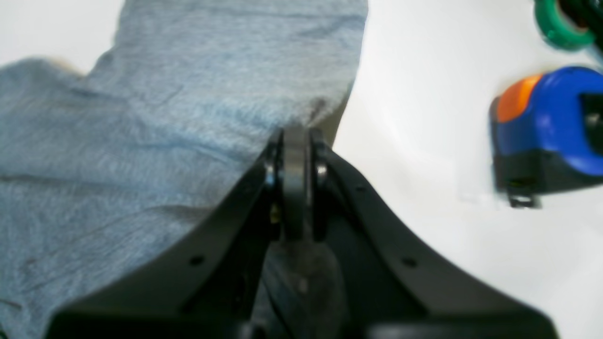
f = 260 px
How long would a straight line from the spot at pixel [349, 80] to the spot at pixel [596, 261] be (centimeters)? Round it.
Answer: 22
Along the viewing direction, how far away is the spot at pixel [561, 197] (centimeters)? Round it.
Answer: 18
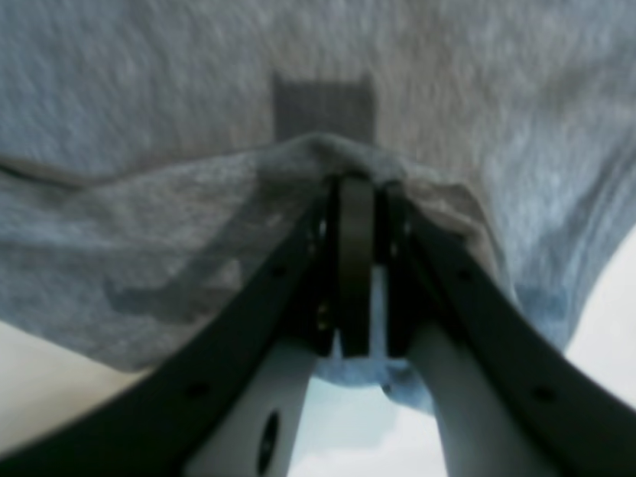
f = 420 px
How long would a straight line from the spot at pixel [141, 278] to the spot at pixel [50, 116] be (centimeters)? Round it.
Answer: 6
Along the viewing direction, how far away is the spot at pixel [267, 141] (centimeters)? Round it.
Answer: 14
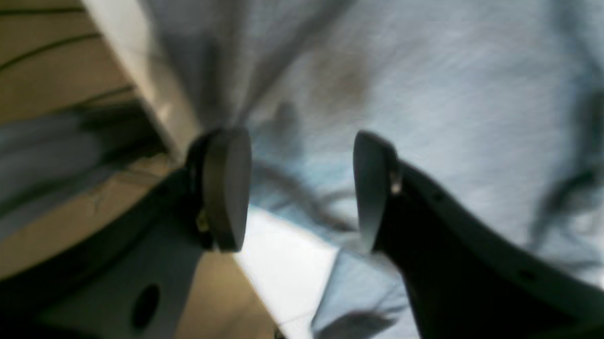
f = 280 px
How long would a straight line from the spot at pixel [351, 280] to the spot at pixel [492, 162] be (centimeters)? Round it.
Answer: 15
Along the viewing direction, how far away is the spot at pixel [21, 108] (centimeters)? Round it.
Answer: 97
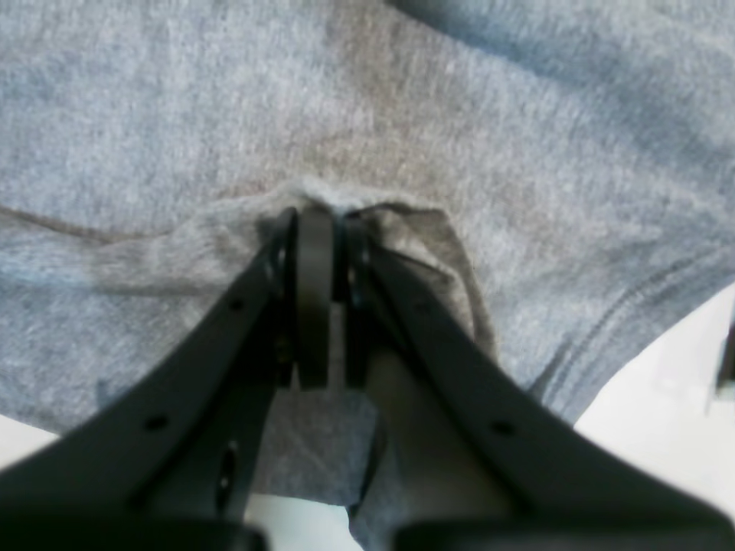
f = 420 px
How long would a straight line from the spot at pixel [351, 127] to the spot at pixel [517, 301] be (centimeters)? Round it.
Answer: 8
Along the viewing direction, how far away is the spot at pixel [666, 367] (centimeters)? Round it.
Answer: 19
